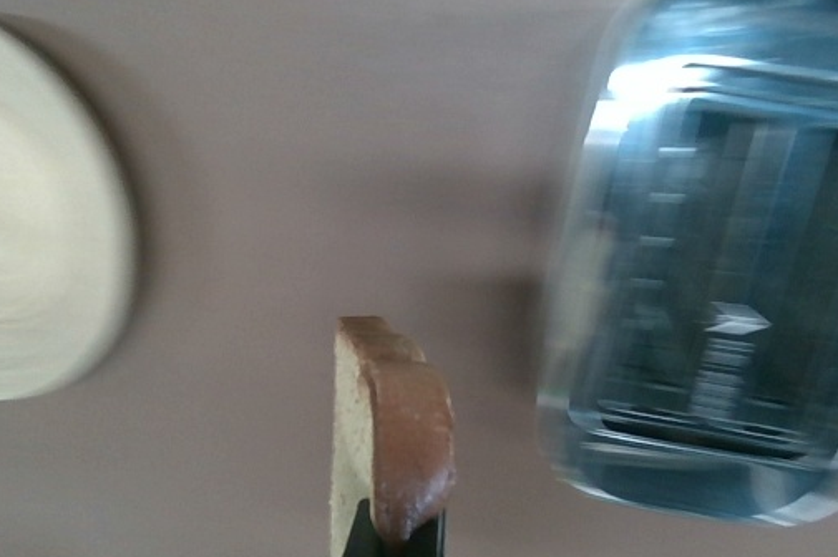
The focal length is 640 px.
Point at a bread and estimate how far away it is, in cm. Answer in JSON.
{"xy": [390, 435], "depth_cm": 15.1}
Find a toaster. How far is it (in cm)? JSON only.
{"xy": [749, 244], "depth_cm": 28.2}
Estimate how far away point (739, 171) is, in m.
0.27
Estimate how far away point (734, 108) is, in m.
0.26
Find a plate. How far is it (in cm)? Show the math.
Pixel: (5, 203)
Endpoints: (25, 45), (25, 397)
Size in the image = 397 - 45 = 352 px
Physical size: about 27.5 cm
Depth = focal length * physical size / size in the image = 640 * 27.5 / 352 = 50.0 cm
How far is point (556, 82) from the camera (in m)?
0.43
